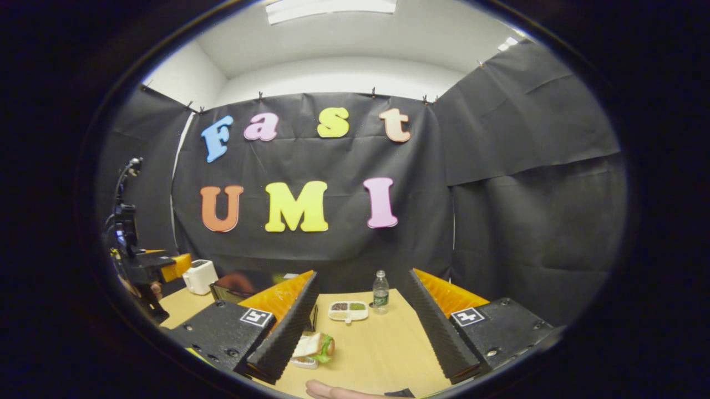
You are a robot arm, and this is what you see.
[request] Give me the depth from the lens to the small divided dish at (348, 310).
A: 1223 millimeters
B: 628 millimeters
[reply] B: 628 millimeters
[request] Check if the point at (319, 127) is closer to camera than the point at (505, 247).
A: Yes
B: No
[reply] B: No
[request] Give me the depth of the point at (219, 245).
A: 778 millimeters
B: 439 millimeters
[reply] A: 778 millimeters
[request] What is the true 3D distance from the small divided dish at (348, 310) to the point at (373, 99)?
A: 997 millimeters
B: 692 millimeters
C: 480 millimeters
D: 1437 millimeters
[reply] D: 1437 millimeters
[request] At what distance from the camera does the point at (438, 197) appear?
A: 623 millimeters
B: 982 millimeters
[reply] B: 982 millimeters
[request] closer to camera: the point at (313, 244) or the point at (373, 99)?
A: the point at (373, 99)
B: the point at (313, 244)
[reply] B: the point at (313, 244)
